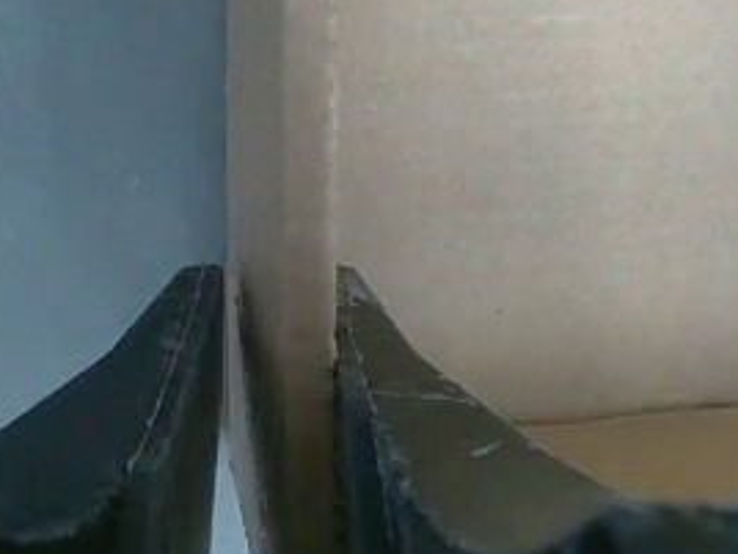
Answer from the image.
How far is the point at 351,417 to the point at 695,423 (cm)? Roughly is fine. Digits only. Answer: 11
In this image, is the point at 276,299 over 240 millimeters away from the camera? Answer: No
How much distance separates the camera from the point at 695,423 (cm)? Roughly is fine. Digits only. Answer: 19
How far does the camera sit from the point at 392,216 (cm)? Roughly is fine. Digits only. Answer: 17
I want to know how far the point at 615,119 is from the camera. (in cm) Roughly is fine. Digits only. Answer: 17
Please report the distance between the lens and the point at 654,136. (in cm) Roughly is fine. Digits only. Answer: 18
